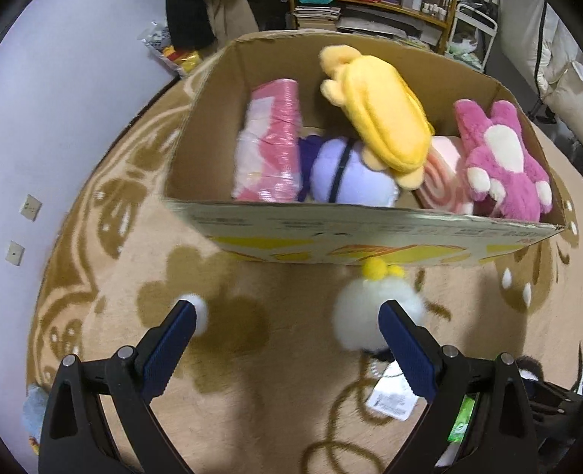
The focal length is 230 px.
depth of pixel [408, 218] (centimetres): 7.7
pixel [180, 295] observed depth (centimetres): 17.3
distance from pixel [408, 218] to pixel [180, 295] (centimetres): 17.4
pixel [124, 121] range from camera (centimetres): 78.7
estimated depth of pixel [340, 89] (centimetres): 11.9
pixel [347, 261] camera distance (centimetres): 16.4
pixel [276, 372] z distance from camera (centimetres): 15.3
pixel [400, 376] distance from lens (centimetres): 14.5
